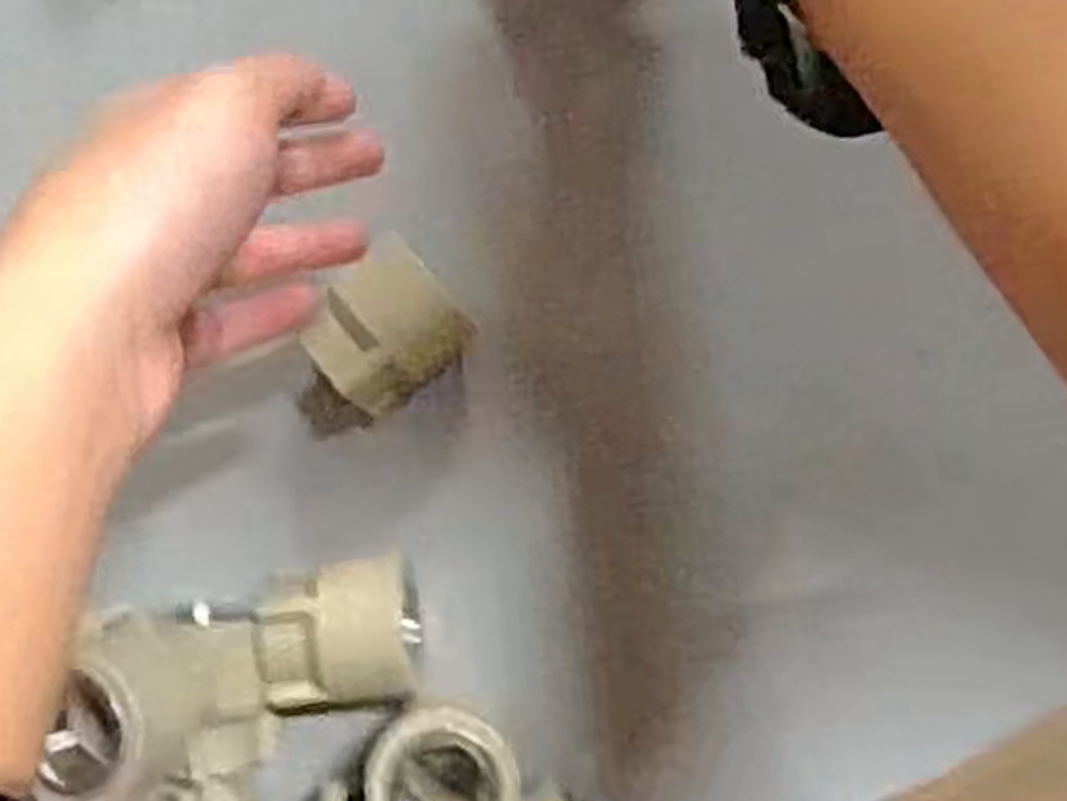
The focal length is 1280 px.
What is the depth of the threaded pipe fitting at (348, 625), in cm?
40.9
